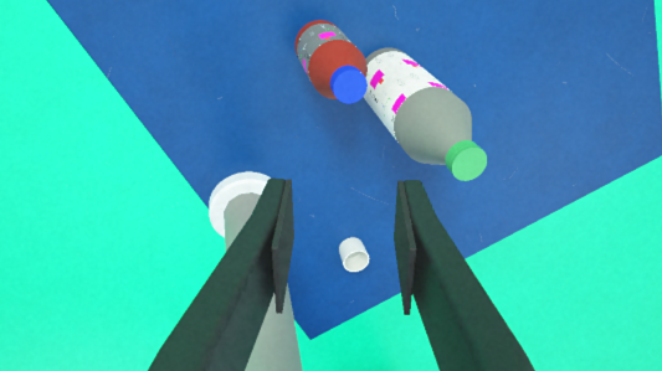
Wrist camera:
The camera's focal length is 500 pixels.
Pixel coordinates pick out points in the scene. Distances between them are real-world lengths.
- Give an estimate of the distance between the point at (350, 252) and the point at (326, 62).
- 29.3 centimeters
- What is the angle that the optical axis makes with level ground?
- 56 degrees
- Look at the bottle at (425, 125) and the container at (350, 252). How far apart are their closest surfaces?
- 19.1 centimeters
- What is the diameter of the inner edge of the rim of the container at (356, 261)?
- 3.2 centimeters
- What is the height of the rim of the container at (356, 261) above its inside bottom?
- 2.7 centimeters
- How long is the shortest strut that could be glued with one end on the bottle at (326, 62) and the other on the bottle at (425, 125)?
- 2.6 centimeters
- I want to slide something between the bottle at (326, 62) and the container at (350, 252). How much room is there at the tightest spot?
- 24.0 centimeters
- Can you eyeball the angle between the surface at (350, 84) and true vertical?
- 90 degrees
